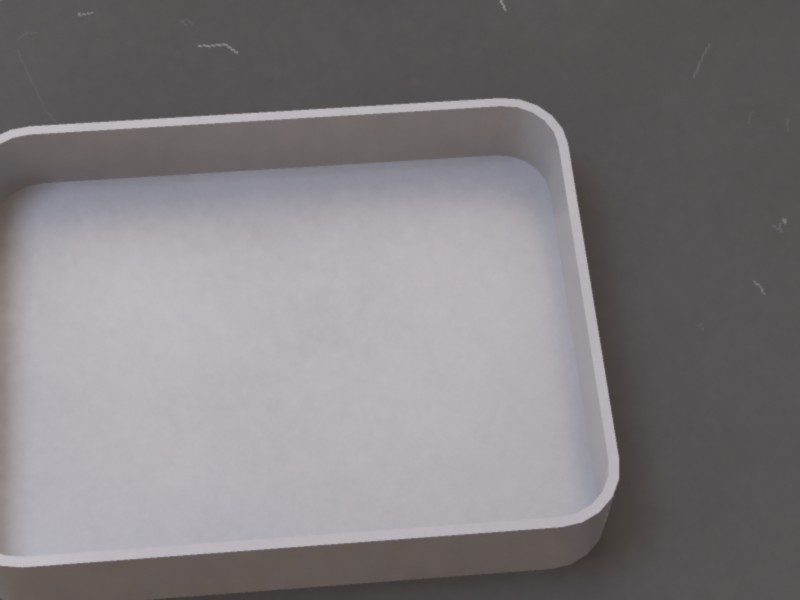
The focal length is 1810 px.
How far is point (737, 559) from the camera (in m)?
0.38
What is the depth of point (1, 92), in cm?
43.9
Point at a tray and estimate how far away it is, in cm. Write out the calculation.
Pixel: (295, 352)
Edges: (284, 111), (313, 586)
Size in the image = √((313 - 284)² + (586 - 111)²) = 476 px
True size ≈ 10.8 cm
Distance from the camera = focal length × true size / size in the image = 1810 × 10.8 / 476 = 41.1 cm
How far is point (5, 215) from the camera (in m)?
0.42
